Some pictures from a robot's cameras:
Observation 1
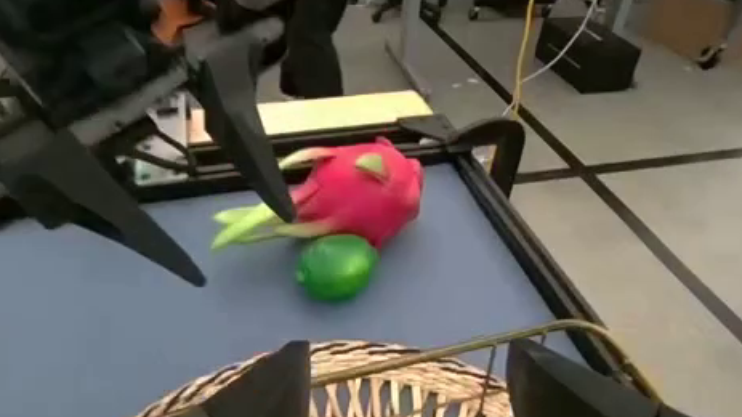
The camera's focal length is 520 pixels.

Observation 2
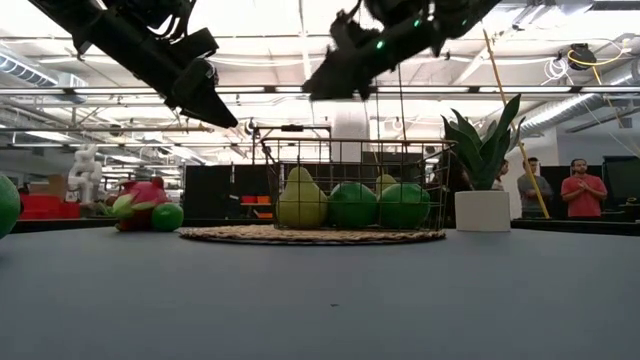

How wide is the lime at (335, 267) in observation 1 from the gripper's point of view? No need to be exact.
61mm
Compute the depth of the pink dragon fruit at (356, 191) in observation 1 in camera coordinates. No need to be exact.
419mm
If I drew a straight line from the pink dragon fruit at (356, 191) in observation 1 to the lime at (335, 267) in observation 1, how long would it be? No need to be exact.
65mm
